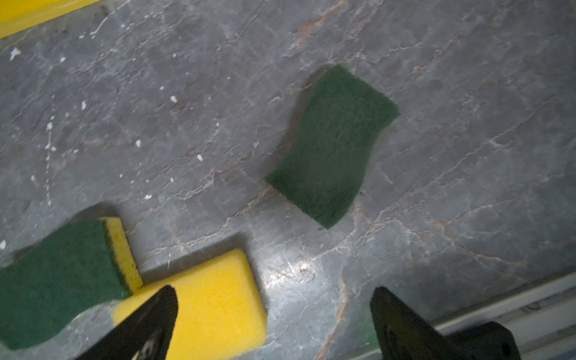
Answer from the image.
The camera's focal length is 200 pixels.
1 inch of clearance, enough for the dark-green scourer at pixel (319, 175)? Answer: No.
What size is the dark-green scourer at pixel (319, 175) along its longest edge in inches? Roughly is fine. Answer: 4 inches.
Give me the range from the camera to the yellow sponge at pixel (220, 320). I need it in inches. Roughly is fine. Answer: 6 inches.
distance camera the dark-green scourer at pixel (319, 175)
I need it in inches. Roughly is fine. Answer: 7 inches.
